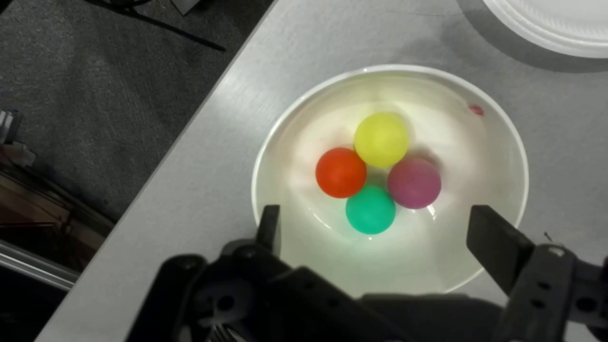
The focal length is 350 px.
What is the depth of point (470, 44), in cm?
25.4
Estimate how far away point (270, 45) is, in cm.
26.6
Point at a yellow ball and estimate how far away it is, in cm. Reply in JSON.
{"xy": [381, 139], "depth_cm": 24.4}
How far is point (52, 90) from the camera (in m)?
1.114
